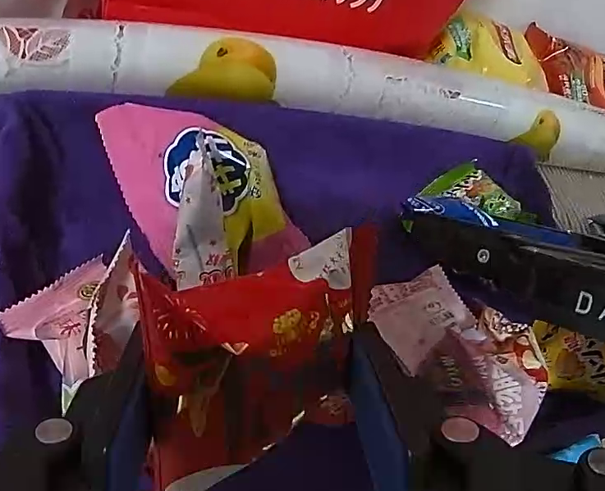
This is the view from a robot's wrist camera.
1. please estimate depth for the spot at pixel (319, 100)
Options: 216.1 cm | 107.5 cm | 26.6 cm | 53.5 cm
26.6 cm
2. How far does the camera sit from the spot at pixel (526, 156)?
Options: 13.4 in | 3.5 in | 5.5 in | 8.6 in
13.4 in
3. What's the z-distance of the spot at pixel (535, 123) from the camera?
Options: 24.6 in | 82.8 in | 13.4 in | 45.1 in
13.4 in
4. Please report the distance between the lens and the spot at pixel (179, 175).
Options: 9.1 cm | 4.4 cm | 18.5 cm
18.5 cm
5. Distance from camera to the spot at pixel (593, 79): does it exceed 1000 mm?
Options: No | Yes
No
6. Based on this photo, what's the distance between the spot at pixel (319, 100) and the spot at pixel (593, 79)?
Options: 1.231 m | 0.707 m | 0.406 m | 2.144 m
0.406 m
